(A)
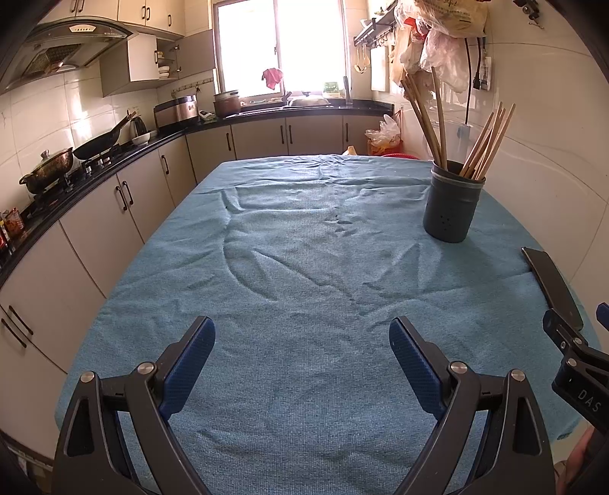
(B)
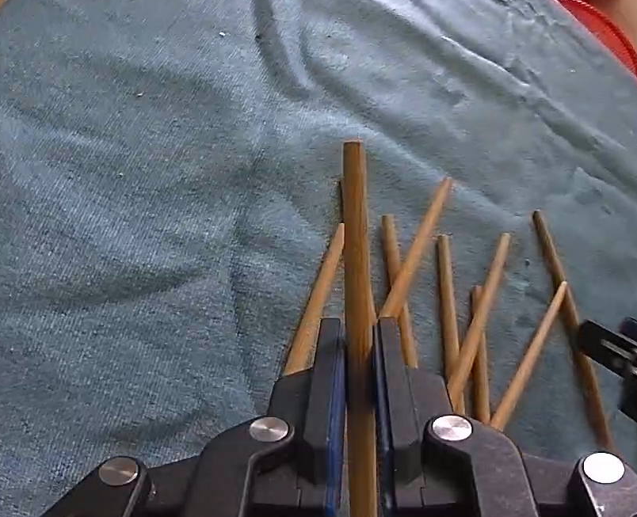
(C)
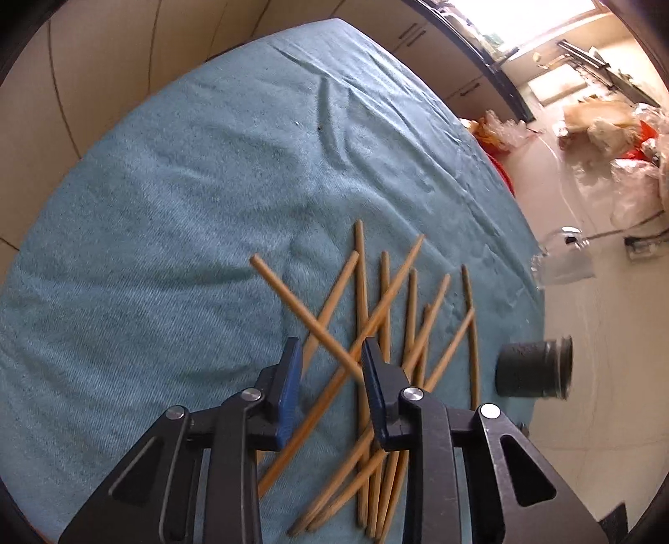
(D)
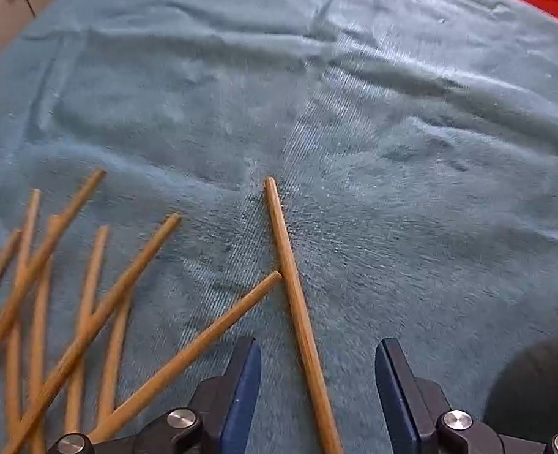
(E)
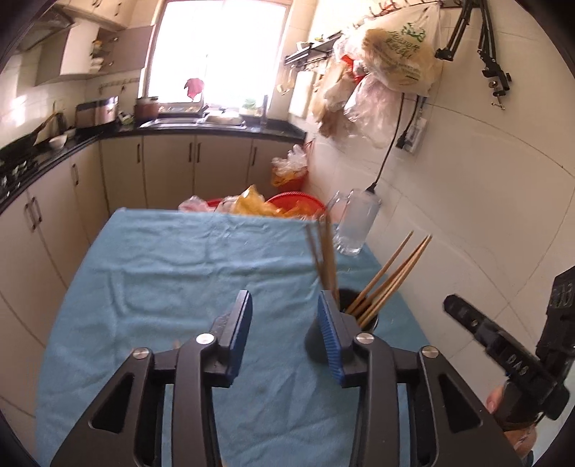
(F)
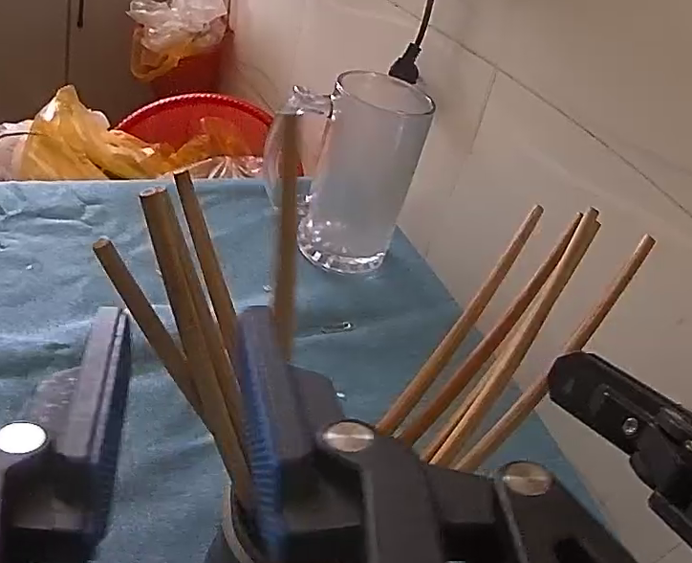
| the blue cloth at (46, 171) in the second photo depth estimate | 16cm |
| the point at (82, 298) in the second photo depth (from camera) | 16cm |
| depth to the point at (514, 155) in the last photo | 58cm |
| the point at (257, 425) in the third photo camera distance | 7cm |
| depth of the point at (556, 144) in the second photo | 32cm |
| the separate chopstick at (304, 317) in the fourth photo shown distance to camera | 15cm |
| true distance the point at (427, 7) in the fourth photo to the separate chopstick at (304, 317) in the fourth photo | 26cm |
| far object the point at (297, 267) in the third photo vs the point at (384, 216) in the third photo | the point at (384, 216) in the third photo |
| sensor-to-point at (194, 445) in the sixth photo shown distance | 33cm |
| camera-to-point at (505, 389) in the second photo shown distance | 23cm |
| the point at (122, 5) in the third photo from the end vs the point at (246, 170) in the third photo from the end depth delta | 8cm |
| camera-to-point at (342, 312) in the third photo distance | 16cm |
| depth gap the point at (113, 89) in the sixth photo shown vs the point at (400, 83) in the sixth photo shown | 86cm |
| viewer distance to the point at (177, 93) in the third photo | 12cm |
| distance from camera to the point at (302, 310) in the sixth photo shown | 44cm |
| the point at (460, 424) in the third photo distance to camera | 6cm |
